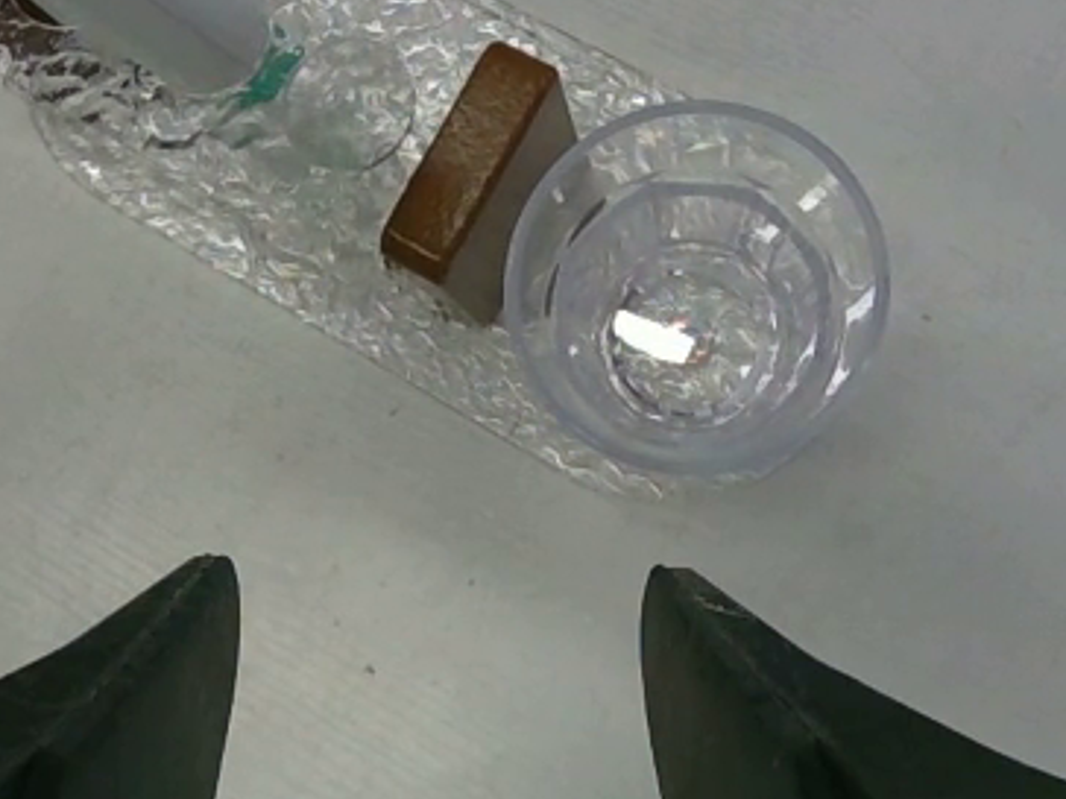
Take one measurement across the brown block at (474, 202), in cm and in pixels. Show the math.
Actual size ~ 5.8 cm
Edges: (434, 283), (543, 66)
Size in the image = sqrt((543 - 434)**2 + (283 - 66)**2) = 243 px
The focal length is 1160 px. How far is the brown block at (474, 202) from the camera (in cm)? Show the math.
Distance = focal length * actual size / size in the image = 1160 * 5.8 / 243 = 27.7 cm
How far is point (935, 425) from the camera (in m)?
0.329
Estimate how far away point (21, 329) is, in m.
0.385
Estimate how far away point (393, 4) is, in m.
0.362
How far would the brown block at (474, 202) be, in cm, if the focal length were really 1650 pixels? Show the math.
Distance = focal length * actual size / size in the image = 1650 * 5.8 / 243 = 39.4 cm
